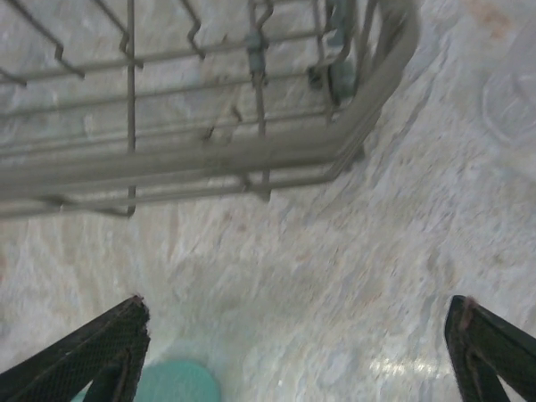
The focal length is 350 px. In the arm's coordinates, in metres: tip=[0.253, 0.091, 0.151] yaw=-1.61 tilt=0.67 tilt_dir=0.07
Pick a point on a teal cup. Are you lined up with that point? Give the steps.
Teal cup: pixel (174, 384)
Spot straight below the gripper: (314, 284)
Offset right in the picture: about -0.092 m
Offset up in the picture: about -0.064 m
Picture right, in the arm's axes = (cos(yaw), sin(yaw)) = (cos(-1.61), sin(-1.61)) = (-0.039, -0.999)
Picture up, in the arm's axes = (-sin(yaw), cos(yaw)) = (0.999, -0.039)
Move = offset right * picture right + offset up * picture up = -0.092 * (-0.039, -0.999) + (-0.064) * (0.999, -0.039) = (-0.060, 0.094) m
New position = tip + move = (0.253, 0.091) + (-0.060, 0.094) = (0.193, 0.185) m
Length of the move = sqrt((-0.060)^2 + 0.094^2) = 0.112 m
Lined up (within 0.02 m)? 0.112 >= 0.02, so no
